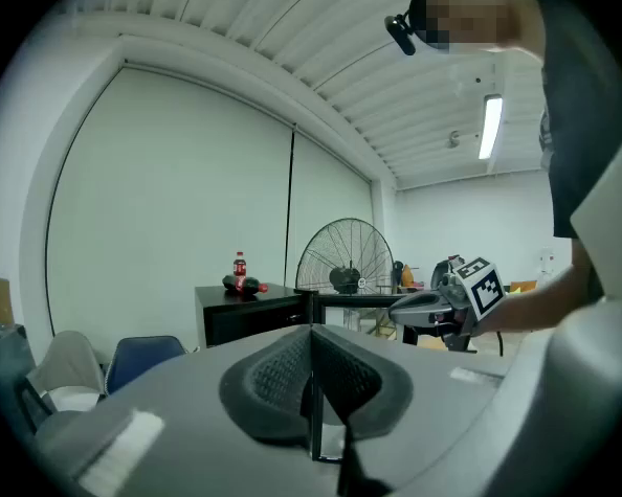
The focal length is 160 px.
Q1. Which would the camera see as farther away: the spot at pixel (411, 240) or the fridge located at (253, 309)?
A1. The spot at pixel (411, 240) is the more distant one.

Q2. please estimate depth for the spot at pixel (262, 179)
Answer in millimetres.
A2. About 1206 millimetres.

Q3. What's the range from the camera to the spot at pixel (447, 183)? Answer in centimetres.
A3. Approximately 231.1 centimetres.

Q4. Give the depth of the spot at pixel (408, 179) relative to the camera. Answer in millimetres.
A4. Somewhere near 2762 millimetres.

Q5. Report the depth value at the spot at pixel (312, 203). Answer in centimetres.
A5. About 159.3 centimetres from the camera.

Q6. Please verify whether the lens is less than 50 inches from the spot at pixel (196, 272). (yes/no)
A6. yes

